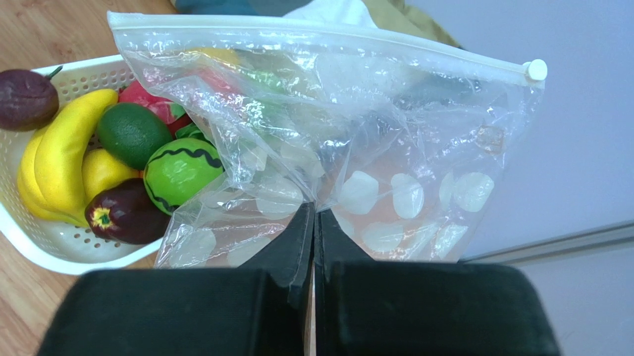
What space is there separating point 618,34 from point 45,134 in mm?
673

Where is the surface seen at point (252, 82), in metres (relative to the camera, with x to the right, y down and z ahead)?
(-0.024, -0.038, 0.129)

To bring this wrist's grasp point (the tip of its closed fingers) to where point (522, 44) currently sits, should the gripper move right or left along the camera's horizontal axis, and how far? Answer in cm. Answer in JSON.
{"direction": "right", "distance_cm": 31.1}

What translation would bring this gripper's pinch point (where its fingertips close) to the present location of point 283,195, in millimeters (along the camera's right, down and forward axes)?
(-11, -10, -20)

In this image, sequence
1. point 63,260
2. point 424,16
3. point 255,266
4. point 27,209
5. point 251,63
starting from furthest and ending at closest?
point 424,16 → point 27,209 → point 63,260 → point 251,63 → point 255,266

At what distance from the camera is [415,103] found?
0.152 meters

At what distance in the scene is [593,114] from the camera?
0.450 meters

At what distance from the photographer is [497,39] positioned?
0.486 m

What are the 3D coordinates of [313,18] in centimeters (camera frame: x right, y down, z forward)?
(0.0, -22.8, 45.7)

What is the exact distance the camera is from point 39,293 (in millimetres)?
341

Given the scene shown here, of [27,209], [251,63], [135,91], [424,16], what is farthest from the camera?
[424,16]

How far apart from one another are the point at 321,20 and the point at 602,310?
661mm

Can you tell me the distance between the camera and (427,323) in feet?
0.100

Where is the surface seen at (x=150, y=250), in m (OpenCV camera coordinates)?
(-0.168, 0.077, 0.329)

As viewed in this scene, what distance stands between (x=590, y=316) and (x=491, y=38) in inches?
20.04

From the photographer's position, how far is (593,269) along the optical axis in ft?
1.704

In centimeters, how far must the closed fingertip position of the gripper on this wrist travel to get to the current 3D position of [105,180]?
30.5

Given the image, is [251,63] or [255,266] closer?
[255,266]

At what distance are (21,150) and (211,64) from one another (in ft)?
1.276

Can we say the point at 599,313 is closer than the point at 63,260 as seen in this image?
No

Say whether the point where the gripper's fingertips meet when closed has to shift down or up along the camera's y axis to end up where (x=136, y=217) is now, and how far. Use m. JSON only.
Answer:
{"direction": "down", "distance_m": 0.023}

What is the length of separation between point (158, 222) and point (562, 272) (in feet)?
2.133

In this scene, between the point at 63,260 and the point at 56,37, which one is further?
the point at 56,37

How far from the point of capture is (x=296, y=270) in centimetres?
7.8

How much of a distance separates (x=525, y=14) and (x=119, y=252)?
626 millimetres

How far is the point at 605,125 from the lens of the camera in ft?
1.465

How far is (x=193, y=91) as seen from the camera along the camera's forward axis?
127mm
